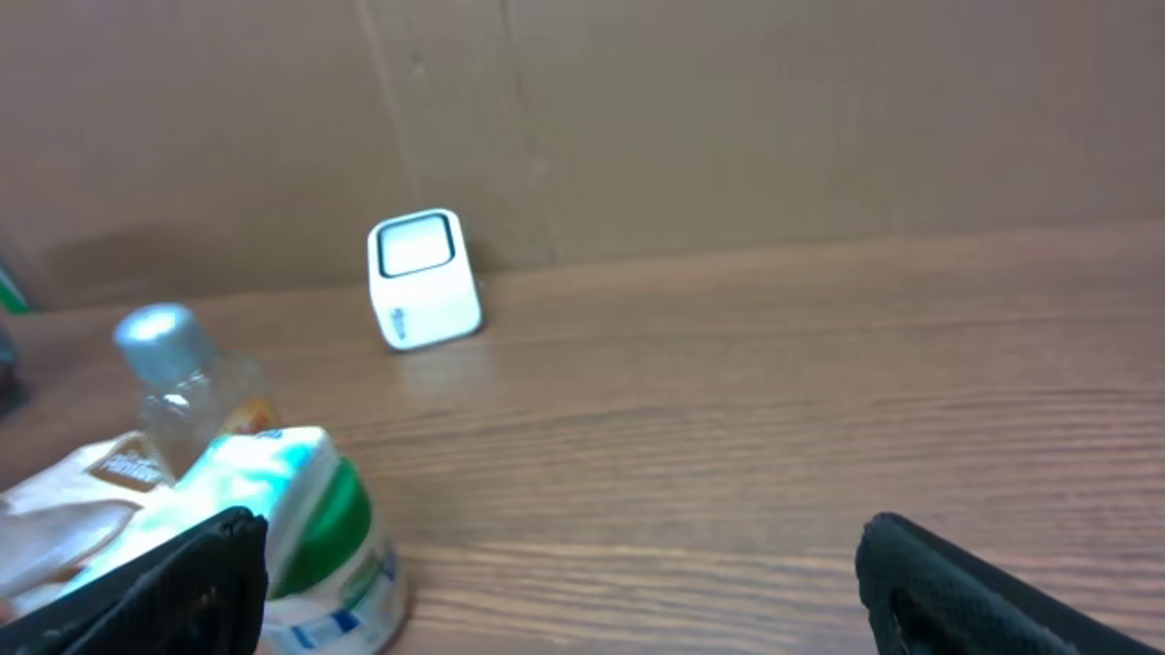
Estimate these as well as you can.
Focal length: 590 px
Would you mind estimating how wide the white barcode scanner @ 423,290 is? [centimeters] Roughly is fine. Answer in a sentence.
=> The width across the white barcode scanner @ 423,290 works out to 9 centimeters.
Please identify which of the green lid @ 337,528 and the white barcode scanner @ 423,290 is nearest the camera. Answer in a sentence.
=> Weighing the green lid @ 337,528 against the white barcode scanner @ 423,290 for camera distance, the nearer is the green lid.
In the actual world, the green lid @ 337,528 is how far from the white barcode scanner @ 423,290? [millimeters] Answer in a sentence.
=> The segment joining the green lid @ 337,528 and the white barcode scanner @ 423,290 has a length of 296 millimeters.
